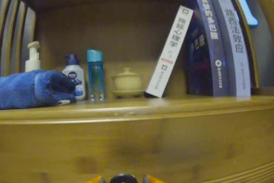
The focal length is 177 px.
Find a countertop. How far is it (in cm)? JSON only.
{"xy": [121, 108], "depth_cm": 16.4}
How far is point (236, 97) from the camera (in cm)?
23.1
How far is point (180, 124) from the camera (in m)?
0.155
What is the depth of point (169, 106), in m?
0.165
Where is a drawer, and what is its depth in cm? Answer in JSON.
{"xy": [121, 152], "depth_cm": 15.5}
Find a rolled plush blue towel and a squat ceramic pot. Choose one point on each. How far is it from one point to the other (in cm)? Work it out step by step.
Rolled plush blue towel: at (19, 90), depth ≈ 21.3 cm
Squat ceramic pot: at (127, 82), depth ≈ 40.5 cm
Offset in the image plane ≈ 15.9 cm
Depth offset = 40.5 - 21.3 = 19.2 cm
Distance = √(offset in the image plane² + depth offset²) = √(15.9² + 19.2²) = 24.9 cm
